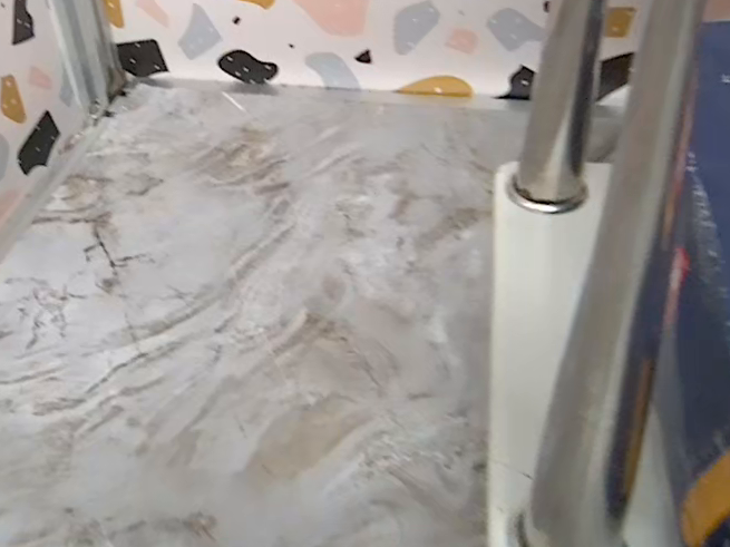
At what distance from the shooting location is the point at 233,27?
1.852 feet

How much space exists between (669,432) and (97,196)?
0.342 metres

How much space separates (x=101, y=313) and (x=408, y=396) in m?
0.163

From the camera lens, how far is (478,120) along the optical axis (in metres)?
0.519

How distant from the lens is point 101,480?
0.325 m

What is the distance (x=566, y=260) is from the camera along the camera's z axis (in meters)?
0.331

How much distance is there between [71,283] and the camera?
1.347 feet

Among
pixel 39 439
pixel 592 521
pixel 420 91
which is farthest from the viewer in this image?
pixel 420 91

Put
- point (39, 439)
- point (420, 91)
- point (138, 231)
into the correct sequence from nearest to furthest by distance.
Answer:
point (39, 439) < point (138, 231) < point (420, 91)

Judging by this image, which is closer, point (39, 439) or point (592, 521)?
point (592, 521)

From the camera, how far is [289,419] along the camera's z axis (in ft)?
1.158

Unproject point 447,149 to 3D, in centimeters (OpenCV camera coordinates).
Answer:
(4.4, -7.2, 49.6)

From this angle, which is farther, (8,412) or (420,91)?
(420,91)

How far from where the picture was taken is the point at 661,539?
25.3 cm

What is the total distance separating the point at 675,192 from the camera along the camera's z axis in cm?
14.6

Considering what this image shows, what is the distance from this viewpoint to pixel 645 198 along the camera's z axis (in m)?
0.146

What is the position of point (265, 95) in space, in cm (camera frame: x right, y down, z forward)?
(-7.5, -12.2, 54.8)

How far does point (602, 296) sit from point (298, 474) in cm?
20.0

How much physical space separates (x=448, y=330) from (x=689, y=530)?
16.8 cm

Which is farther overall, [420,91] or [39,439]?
[420,91]

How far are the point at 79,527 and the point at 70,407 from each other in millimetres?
62

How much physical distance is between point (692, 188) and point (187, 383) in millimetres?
221

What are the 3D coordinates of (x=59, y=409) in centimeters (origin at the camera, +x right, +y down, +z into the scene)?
(-15.0, 6.5, 35.0)
